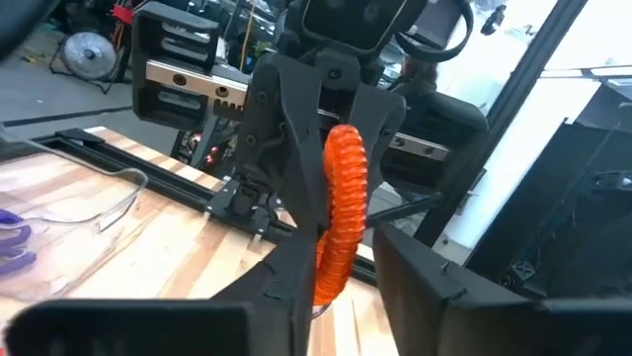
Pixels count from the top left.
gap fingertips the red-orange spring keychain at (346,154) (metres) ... 0.028
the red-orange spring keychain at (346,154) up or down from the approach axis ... up
